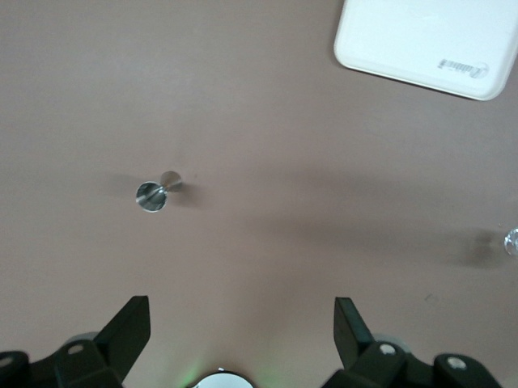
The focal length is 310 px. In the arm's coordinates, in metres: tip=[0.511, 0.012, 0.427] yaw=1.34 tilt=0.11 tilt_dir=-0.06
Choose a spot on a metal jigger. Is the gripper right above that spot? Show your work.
Metal jigger: at (151, 193)
Spot straight below the gripper: (251, 185)
Offset right in the picture ≈ -0.158 m
Offset up in the picture ≈ 0.005 m (as if seen from straight overhead; perspective puts the point's pixel below the landing spot)
Picture right, in the arm's axes = (cos(yaw), sin(yaw)) = (cos(1.34), sin(1.34)) = (0.229, 0.973)
Picture up, in the arm's axes = (-sin(yaw), cos(yaw)) = (-0.973, 0.229)
Move = offset right × picture right + offset up × picture up = -0.158 × (0.229, 0.973) + 0.005 × (-0.973, 0.229) = (-0.041, -0.153) m
New position = tip + move = (0.511, 0.012) + (-0.041, -0.153) = (0.470, -0.141) m
Distance to move = √((-0.041)² + (-0.153)²) = 0.158 m
Lined up (within 0.02 m)? 0.158 ≥ 0.02, so no
